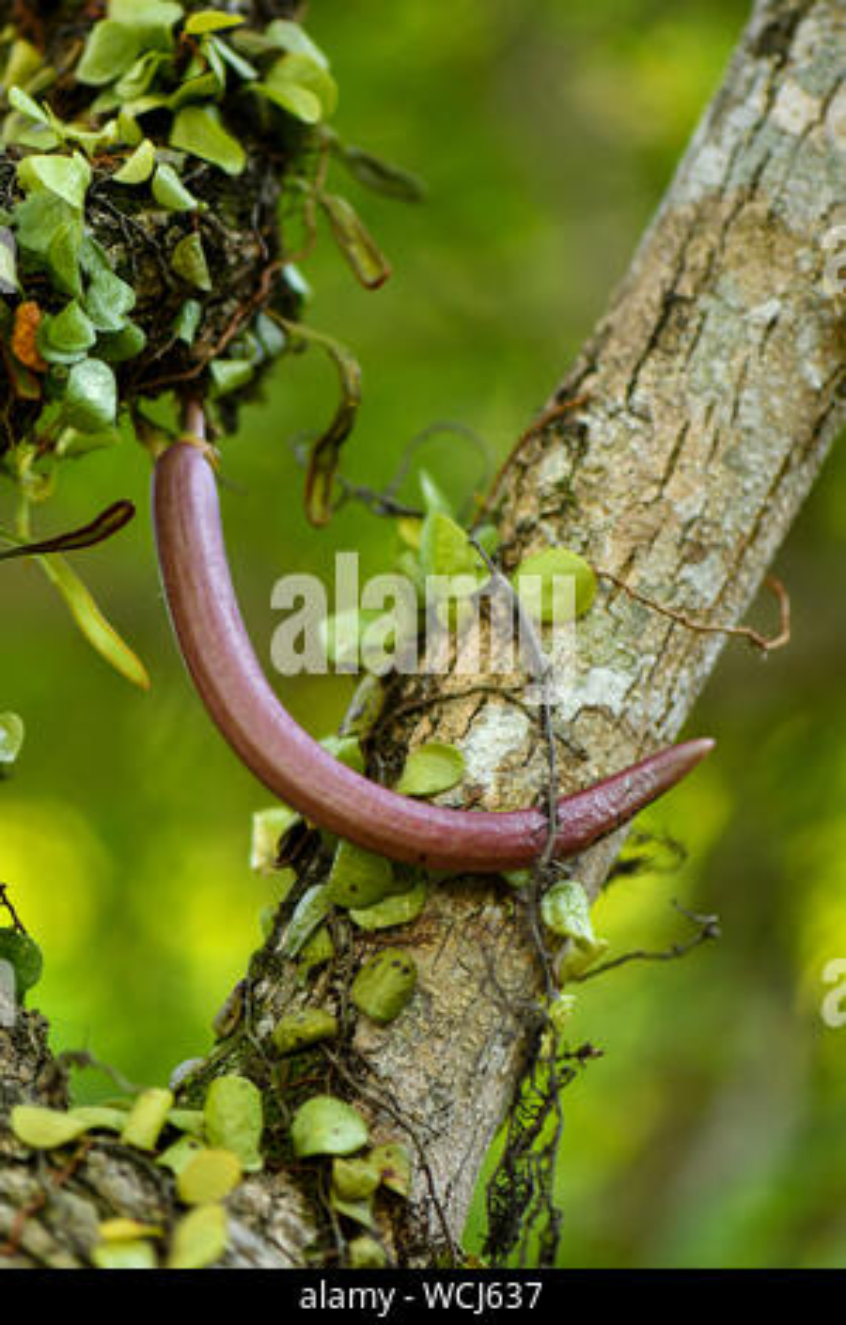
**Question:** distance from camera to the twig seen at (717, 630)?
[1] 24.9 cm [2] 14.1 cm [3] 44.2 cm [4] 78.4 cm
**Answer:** 3

